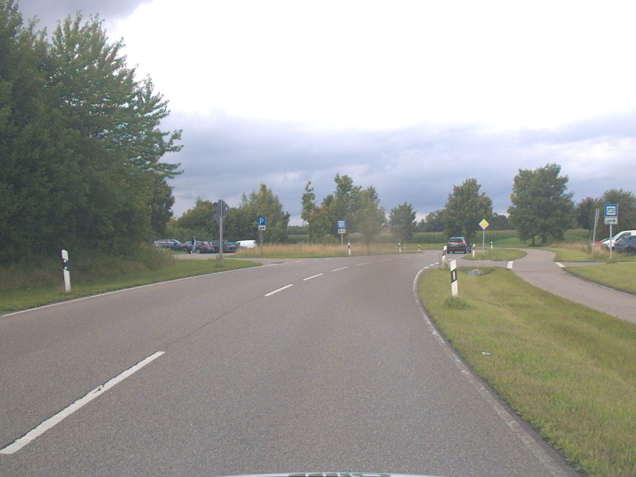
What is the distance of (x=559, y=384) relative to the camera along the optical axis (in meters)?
6.74

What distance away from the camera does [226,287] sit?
18.3 meters

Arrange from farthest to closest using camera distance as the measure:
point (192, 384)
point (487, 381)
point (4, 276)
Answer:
1. point (4, 276)
2. point (487, 381)
3. point (192, 384)

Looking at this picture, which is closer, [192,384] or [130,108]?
[192,384]

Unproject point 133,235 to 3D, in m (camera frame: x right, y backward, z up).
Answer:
(-8.93, -30.91, 0.13)

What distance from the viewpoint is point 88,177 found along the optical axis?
71.5 feet

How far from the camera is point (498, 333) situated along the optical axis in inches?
405

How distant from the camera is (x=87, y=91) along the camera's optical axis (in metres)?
23.9

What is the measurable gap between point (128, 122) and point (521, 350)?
61.0 feet

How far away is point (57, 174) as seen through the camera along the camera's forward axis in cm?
1951

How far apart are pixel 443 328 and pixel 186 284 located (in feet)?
33.1

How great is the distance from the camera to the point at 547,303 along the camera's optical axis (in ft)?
51.8

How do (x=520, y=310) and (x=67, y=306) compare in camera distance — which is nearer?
(x=67, y=306)

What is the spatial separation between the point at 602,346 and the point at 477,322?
7.37 ft

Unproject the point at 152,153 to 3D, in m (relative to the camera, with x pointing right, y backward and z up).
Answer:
(-6.86, -26.42, 3.36)

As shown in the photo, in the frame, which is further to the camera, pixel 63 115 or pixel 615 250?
pixel 615 250

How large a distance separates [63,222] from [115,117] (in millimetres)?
5242

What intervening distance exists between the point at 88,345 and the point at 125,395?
9.76 ft

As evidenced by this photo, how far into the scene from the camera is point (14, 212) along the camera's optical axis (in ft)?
58.0

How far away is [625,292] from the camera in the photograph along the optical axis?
64.0ft

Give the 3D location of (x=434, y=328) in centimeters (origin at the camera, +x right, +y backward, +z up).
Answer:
(199, -1104, -147)

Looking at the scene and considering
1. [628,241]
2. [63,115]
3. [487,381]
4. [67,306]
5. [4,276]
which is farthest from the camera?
[628,241]

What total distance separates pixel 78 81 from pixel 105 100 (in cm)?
149
